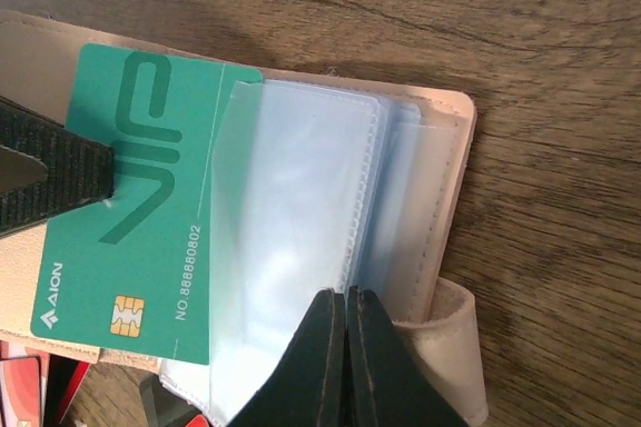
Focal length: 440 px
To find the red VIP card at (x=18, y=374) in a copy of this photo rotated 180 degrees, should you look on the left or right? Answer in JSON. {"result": "right"}
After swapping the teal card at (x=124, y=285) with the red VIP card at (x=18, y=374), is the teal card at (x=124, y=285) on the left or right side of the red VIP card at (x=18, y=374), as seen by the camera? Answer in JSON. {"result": "left"}
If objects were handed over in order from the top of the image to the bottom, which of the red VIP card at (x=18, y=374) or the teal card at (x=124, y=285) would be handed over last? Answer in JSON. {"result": "the red VIP card"}
